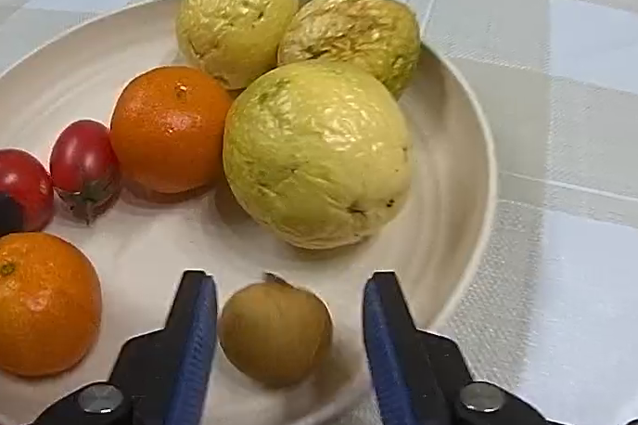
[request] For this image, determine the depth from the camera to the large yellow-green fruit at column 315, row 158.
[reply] 148 millimeters
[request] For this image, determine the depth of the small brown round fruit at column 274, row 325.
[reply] 138 millimeters
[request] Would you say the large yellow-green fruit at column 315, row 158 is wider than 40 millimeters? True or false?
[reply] true
